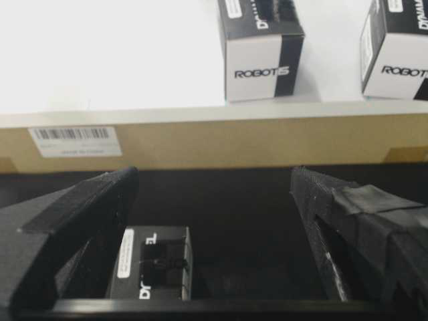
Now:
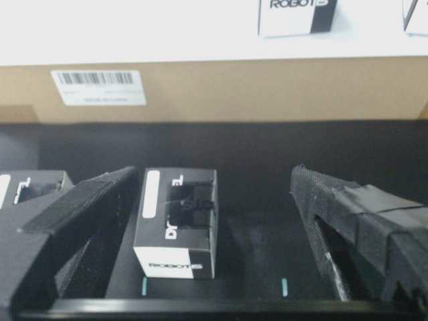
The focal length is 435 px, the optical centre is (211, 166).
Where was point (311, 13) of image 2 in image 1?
[274, 81]
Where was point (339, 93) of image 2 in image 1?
[306, 142]
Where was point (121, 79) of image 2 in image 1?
[97, 134]
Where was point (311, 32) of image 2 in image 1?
[275, 96]
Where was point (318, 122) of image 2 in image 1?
[289, 167]
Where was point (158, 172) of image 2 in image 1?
[132, 230]
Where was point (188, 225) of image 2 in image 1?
[162, 285]
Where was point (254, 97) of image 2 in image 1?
[226, 148]
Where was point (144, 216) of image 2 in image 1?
[118, 276]
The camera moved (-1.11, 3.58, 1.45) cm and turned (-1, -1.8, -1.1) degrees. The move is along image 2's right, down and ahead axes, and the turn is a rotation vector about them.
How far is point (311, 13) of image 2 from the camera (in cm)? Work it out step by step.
Same point in image 1: (274, 81)
Lens distortion: small
Corrected for the turn = (274, 81) rotated by (1, 1.8, 1.1) degrees = (290, 74)
Disparity in y = 74 - 13 = 61 px
Pixels from centre = 74 - 166 = -92 px
Depth = (focal length * move down - pixels from centre * move ahead) / disparity = (435 * 3.58 - (-92) * 1.45) / 61 = (1557.3 - (-133.4)) / 61 = 1690.7 / 61 = 27.7 cm
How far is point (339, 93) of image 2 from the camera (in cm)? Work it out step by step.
Same point in image 1: (306, 142)
Lens distortion: small
Corrected for the turn = (306, 142) rotated by (1, 1.8, 1.1) degrees = (321, 136)
Disparity in y = 136 - 93 = 43 px
Pixels from centre = 136 - 166 = -30 px
Depth = (focal length * move down - pixels from centre * move ahead) / disparity = (435 * 3.58 - (-30) * 1.45) / 43 = (1557.3 - (-43.5)) / 43 = 1600.8 / 43 = 37.2 cm
